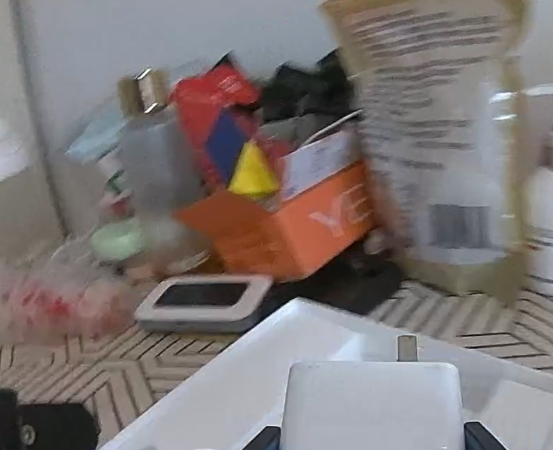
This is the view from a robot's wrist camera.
> The open white box at (521,400) is how far from the camera in centimeters? Number only.
20.1
> Point (380,188) is how far from the camera in centimeters? Number only.
36.9
> Point (399,10) is how far from the camera in centimeters? Number only.
33.1
> Point (82,341) is how far from the camera in centimeters? Number only.
39.4
